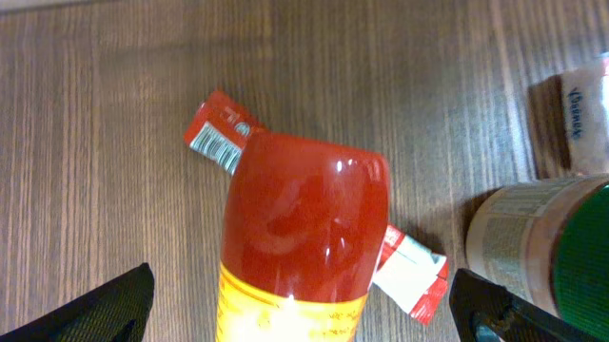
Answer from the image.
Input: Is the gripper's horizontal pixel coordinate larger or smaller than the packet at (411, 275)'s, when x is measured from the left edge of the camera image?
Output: Smaller.
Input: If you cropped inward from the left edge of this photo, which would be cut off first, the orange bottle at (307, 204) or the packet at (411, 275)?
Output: The orange bottle.
